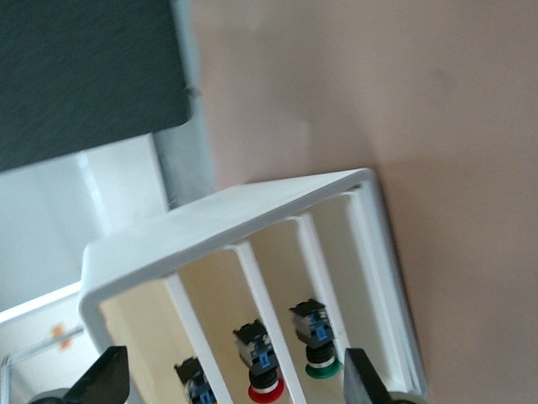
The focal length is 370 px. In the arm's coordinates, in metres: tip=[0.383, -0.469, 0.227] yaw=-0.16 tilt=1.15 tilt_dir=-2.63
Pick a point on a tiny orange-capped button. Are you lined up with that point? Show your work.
Tiny orange-capped button: at (204, 403)
Spot straight below the gripper: (531, 205)
Error right in the image ≈ -0.076 m
Error up in the image ≈ -0.174 m
Image right, in the arm's axes = (cos(yaw), sin(yaw)) = (cos(-0.16), sin(-0.16)) = (0.987, -0.159)
Image up, in the arm's axes = (-sin(yaw), cos(yaw)) = (0.159, 0.987)
Move = error right × image right + error up × image up = -0.076 × (0.987, -0.159) + (-0.174) × (0.159, 0.987) = (-0.103, -0.160) m
Target = tip + move = (0.383, -0.469) + (-0.103, -0.160) = (0.280, -0.629) m
Distance to move = √((-0.103)² + (-0.160)²) = 0.190 m
Lined up (within 0.02 m)? 0.190 ≥ 0.02, so no
